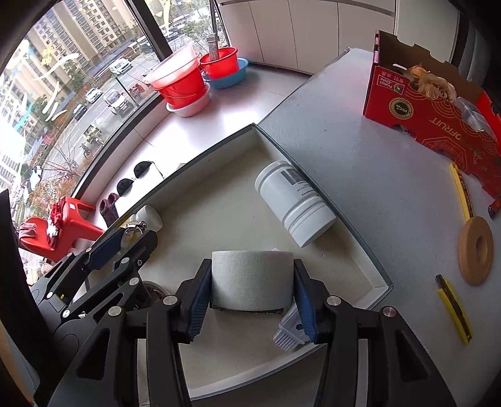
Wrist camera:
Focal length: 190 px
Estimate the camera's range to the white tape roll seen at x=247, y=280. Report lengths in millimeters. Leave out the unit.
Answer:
87
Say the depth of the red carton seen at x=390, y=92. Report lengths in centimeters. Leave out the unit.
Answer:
15.2
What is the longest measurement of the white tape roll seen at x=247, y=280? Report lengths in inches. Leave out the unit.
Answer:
1.6
